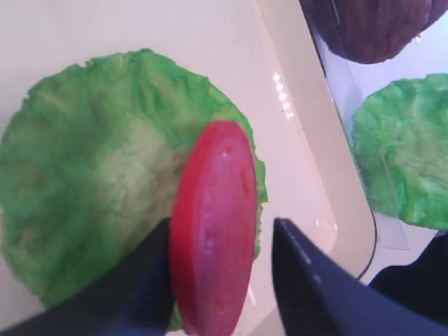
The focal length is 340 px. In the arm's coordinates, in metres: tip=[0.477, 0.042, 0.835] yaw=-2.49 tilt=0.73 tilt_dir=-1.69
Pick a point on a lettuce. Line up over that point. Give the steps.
Lettuce: at (90, 190)
Where the gripper would land: (227, 231)
Offset right in the picture ≈ -0.039 m
Offset up in the picture ≈ 0.015 m
Picture right, in the arm's axes = (cos(yaw), sin(yaw)) = (cos(-2.49), sin(-2.49)) = (-0.795, -0.606)
Picture up, in the arm's axes = (-sin(yaw), cos(yaw)) = (0.606, -0.795)
Move = offset right · picture right + offset up · picture up = -0.039 · (-0.795, -0.606) + 0.015 · (0.606, -0.795) = (0.040, 0.012) m
Goal = tip + move = (0.477, 0.042) + (0.040, 0.012) = (0.517, 0.054) m
Length of the move = √(0.040² + 0.012²) = 0.042 m
Lined up to begin with (within 0.02 m)? 0.042 ≥ 0.02, so no
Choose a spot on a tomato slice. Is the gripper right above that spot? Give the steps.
Tomato slice: at (213, 274)
Where the gripper would land: (227, 231)
Offset right in the picture ≈ -0.011 m
Offset up in the picture ≈ -0.012 m
Picture right, in the arm's axes = (cos(yaw), sin(yaw)) = (cos(-2.49), sin(-2.49)) = (-0.795, -0.606)
Picture up, in the arm's axes = (-sin(yaw), cos(yaw)) = (0.606, -0.795)
Move = offset right · picture right + offset up · picture up = -0.011 · (-0.795, -0.606) + (-0.012) · (0.606, -0.795) = (0.001, 0.016) m
Goal = tip + move = (0.477, 0.042) + (0.001, 0.016) = (0.478, 0.058) m
Length of the move = √(0.001² + 0.016²) = 0.016 m
Lined up (within 0.02 m)? 0.016 < 0.02, so yes
